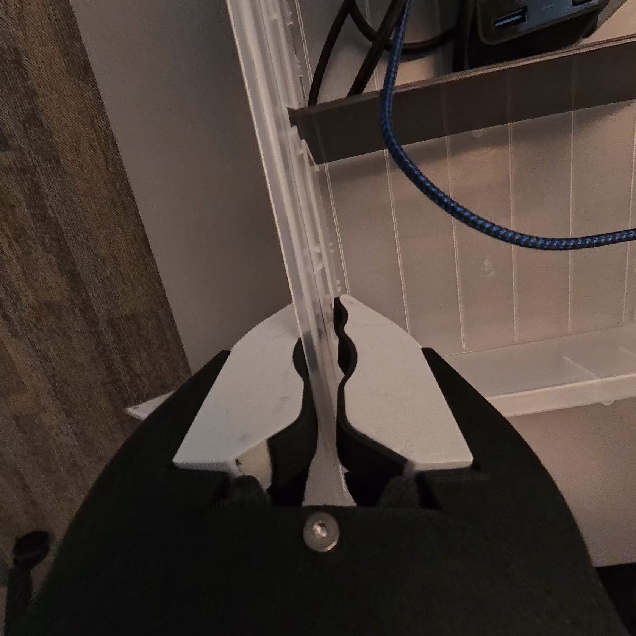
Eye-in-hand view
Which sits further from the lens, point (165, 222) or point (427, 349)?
Point (165, 222).
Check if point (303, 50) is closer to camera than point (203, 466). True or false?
False.
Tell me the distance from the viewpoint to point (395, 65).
12 centimeters.
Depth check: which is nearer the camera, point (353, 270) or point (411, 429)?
Point (411, 429).
